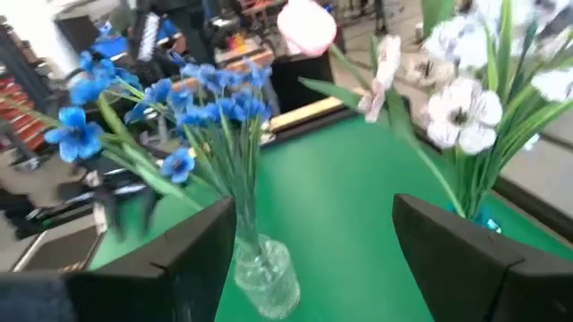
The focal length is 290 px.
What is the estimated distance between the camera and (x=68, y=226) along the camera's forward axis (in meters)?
0.745

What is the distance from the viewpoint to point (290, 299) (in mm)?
360

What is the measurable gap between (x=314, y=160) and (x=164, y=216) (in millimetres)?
360

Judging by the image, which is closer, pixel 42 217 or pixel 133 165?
pixel 133 165

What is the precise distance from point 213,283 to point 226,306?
0.377 metres

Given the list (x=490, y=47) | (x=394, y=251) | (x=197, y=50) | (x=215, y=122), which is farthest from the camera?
(x=197, y=50)

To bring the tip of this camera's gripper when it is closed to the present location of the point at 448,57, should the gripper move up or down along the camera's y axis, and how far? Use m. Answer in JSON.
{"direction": "up", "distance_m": 0.080}

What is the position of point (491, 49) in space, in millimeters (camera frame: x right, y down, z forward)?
(116, -62, 162)

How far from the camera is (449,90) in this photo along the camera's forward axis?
16.4cm

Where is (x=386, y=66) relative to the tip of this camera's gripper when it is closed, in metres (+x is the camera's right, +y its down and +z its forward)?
(0.062, -0.085, 0.098)

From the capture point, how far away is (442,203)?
17.50 inches

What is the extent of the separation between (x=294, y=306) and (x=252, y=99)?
26.5cm

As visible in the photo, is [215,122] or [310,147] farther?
[310,147]

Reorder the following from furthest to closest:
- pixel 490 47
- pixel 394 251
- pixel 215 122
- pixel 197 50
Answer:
pixel 197 50 > pixel 394 251 > pixel 215 122 > pixel 490 47

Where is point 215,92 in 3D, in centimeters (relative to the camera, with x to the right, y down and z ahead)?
(-7.1, -6.7, 29.2)

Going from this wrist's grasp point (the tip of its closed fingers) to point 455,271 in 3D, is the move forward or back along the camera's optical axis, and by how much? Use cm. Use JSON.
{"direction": "back", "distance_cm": 3.6}

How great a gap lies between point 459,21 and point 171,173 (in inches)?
10.31

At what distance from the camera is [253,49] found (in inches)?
76.10

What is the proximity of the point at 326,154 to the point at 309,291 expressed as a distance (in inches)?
13.24

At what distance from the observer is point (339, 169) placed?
0.601m

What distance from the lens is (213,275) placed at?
0.080 metres

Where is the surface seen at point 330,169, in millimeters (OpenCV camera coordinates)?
(95, 21, 611)

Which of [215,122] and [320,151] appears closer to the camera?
[215,122]

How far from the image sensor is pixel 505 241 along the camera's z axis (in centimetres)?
6.7

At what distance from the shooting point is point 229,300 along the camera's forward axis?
415 millimetres

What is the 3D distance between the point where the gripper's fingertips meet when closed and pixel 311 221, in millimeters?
402

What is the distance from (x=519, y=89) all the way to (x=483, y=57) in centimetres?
3.7
